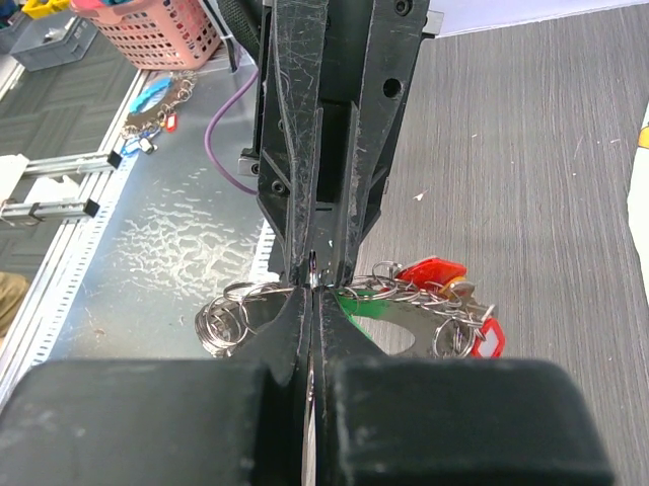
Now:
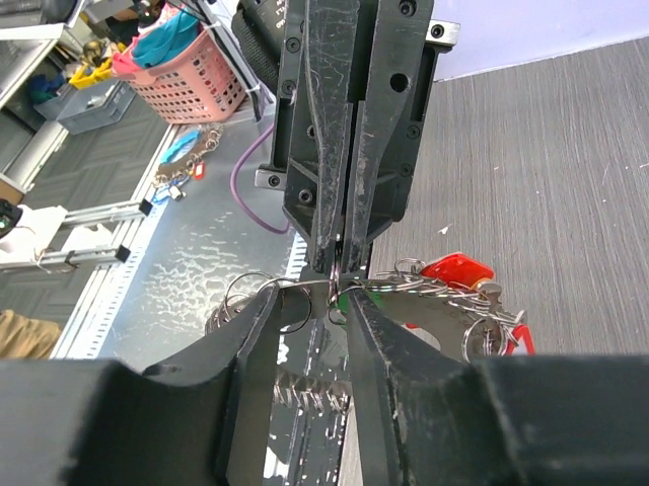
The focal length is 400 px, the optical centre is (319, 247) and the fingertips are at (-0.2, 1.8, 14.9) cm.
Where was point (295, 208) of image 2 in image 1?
[269, 198]
